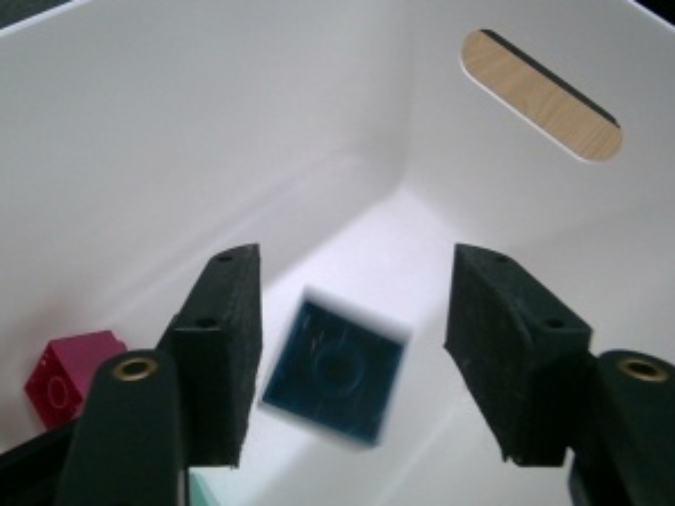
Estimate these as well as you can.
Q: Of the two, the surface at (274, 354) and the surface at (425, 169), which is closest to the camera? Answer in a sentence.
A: I'd say the surface at (274, 354).
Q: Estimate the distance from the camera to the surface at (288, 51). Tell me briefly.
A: About 21.2 cm from the camera.
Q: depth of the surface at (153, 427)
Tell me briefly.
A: About 5.7 cm.
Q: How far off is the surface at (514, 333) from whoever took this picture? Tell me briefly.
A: Depth: 7.8 cm.
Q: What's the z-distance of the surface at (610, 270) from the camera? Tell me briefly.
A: Around 23.0 cm.
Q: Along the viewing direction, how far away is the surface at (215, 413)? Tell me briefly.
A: Approximately 7.5 cm.
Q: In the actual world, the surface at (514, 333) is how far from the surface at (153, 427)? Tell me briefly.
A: Best guess: 5.4 cm.
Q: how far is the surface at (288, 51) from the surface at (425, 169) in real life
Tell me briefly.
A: Straight line: 11.4 cm.
